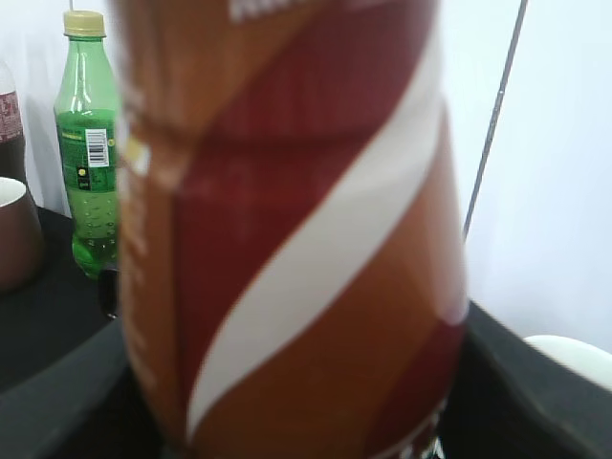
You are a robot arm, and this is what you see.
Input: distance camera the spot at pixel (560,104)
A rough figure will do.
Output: 0.42 meters.
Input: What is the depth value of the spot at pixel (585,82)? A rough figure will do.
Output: 0.41 meters.
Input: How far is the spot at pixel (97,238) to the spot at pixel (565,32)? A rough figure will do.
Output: 0.49 meters.
